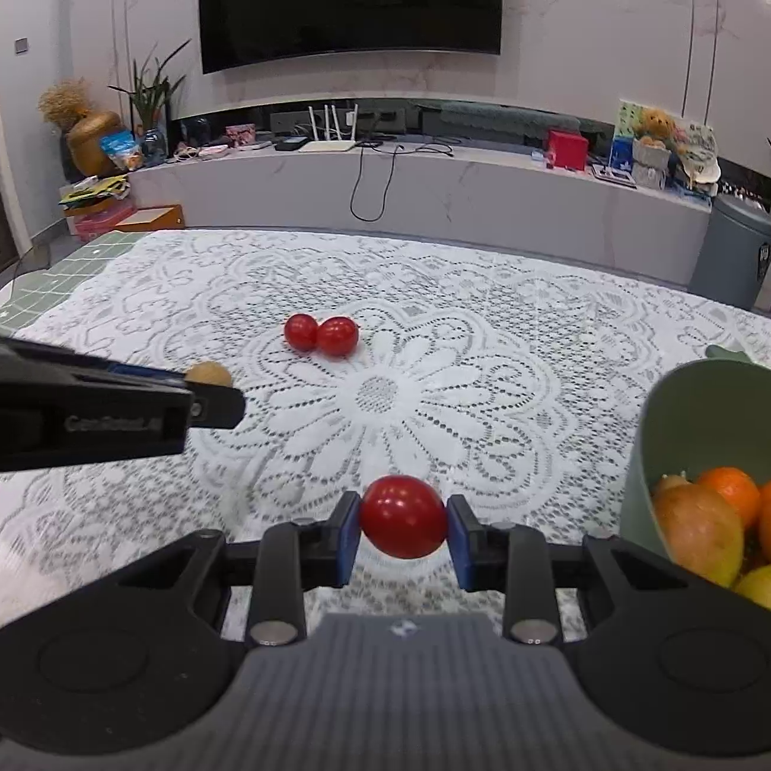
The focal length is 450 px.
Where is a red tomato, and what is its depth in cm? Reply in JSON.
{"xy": [403, 516], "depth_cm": 12.9}
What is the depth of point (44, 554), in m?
0.20
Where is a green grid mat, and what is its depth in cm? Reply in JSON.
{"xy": [74, 267], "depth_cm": 52.3}
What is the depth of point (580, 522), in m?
0.23
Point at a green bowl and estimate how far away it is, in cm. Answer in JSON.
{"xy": [709, 416], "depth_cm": 22.3}
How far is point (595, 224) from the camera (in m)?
1.35
